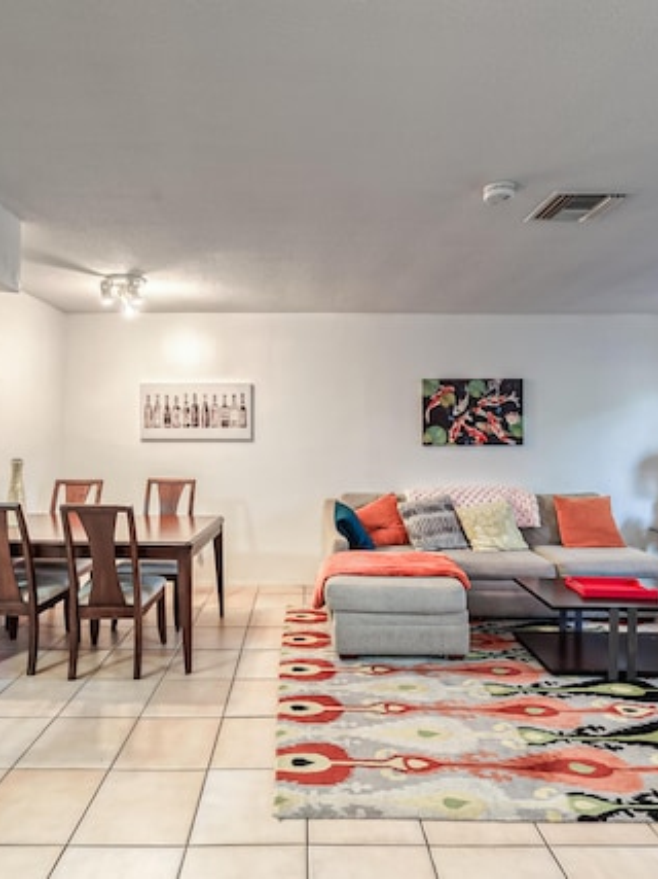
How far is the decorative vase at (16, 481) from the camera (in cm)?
424.6
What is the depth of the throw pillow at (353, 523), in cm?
475.8
